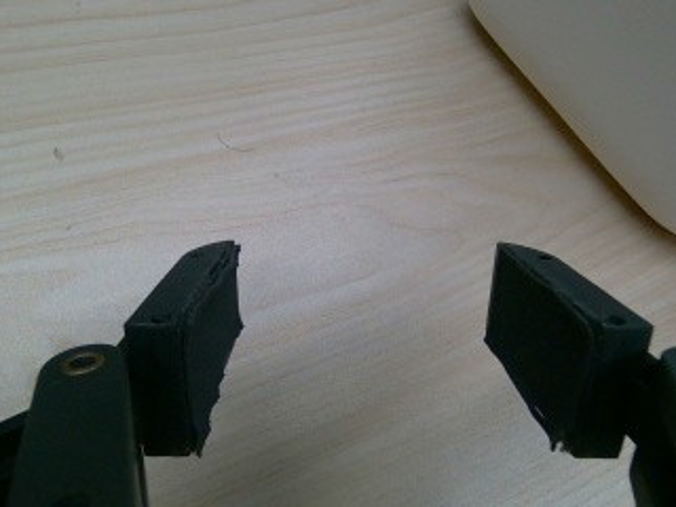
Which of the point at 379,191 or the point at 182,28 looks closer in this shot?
the point at 379,191

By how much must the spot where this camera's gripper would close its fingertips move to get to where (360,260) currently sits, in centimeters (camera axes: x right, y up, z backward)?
(0.0, 0.5, -2.8)

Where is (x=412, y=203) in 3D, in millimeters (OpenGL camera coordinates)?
(25, 17, -156)

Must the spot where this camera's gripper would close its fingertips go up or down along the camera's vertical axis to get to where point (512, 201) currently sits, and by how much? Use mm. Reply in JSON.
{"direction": "up", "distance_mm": 26}

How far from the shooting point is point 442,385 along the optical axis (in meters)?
0.126

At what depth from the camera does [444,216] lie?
0.508 feet

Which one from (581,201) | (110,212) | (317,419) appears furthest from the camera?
(581,201)

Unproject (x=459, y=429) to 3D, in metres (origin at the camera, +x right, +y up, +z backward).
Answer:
(0.032, -0.047, -0.121)

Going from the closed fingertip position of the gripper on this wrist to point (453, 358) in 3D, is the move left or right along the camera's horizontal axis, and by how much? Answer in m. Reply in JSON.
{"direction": "right", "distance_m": 0.026}

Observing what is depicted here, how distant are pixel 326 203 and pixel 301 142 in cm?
2.7

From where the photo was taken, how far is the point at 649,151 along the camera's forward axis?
15.0cm

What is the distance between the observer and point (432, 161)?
6.54 inches

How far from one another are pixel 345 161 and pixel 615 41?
9.4cm

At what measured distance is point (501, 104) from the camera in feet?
0.613

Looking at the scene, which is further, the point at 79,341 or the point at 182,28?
the point at 182,28

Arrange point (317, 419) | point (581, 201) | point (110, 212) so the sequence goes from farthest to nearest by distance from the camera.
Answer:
point (581, 201) → point (110, 212) → point (317, 419)

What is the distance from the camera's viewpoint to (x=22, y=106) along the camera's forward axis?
15.2cm

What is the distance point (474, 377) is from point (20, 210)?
0.141m

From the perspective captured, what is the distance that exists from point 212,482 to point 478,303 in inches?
3.50

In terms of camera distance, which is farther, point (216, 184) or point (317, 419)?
point (216, 184)

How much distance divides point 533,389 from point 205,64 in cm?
15.7

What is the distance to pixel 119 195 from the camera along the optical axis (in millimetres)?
141

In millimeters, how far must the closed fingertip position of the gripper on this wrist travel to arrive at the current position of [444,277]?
39

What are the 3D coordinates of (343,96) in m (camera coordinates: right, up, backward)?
(0.002, 0.060, -0.176)

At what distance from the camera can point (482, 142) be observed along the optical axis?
0.573 feet

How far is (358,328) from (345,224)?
3.5 cm

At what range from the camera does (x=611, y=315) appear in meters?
0.073
